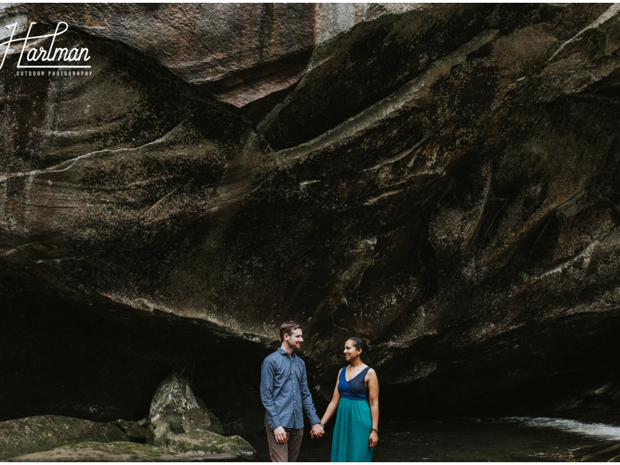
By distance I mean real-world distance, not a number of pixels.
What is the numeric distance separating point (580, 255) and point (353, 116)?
4.41 metres

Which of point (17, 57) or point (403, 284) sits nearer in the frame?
point (17, 57)

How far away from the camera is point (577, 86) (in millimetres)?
8213

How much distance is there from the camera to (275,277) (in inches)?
329

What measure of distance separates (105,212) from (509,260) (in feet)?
19.2

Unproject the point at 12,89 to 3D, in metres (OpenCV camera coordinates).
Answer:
(-3.12, -1.50, 6.83)

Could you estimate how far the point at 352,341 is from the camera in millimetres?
6650

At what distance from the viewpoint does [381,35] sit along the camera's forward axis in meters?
7.25

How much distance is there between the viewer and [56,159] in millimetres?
7071

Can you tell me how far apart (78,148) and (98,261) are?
1332mm

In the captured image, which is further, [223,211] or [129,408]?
[129,408]

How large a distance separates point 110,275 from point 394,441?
485 centimetres

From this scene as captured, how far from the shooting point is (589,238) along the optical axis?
9.74 m

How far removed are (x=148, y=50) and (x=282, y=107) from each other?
157cm

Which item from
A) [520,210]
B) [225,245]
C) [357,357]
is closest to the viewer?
[357,357]

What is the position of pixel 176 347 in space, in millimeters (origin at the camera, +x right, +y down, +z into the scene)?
(-1898, 1637, 9242)

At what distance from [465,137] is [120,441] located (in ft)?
19.1

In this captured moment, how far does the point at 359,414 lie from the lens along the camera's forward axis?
6481mm

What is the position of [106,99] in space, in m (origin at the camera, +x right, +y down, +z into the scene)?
(-2.23, -1.45, 7.11)

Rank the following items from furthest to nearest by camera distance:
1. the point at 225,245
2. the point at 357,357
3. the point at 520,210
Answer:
1. the point at 520,210
2. the point at 225,245
3. the point at 357,357

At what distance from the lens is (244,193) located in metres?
7.76

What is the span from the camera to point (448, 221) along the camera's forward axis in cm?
906

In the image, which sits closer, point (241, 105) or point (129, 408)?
point (241, 105)
